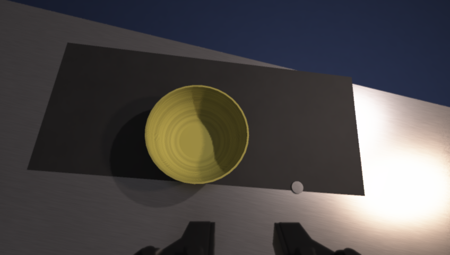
Find: distance between gripper tips and the spot at pixel (256, 149).
a) 0.397 m
b) 0.679 m

a

Should the hand be moved left or right to match up with the bowl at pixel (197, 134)?
a) left
b) right

a

For alignment with the coin, what lateral step should the arm take?
a) left: 0.132 m
b) right: 0.132 m

b

remaining TCP advance to the coin?
a) 0.199 m
b) 0.342 m

b

In this wrist-cam shot, is the spot at pixel (271, 150) on the left or the right side of the fingers?
a) right
b) left

a

